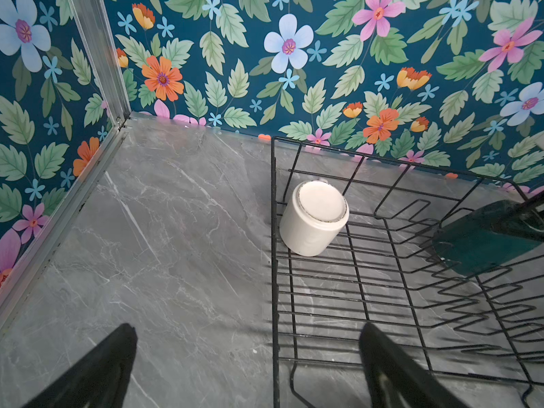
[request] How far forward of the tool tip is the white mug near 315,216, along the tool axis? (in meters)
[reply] 0.203 meters
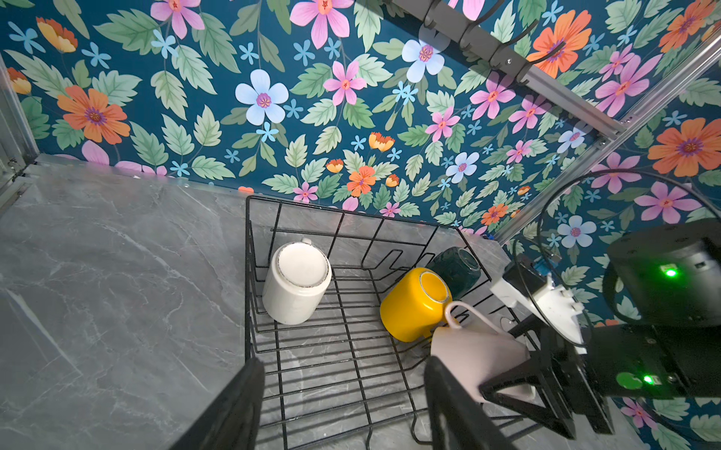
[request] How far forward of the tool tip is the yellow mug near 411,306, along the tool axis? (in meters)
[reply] 0.221 meters
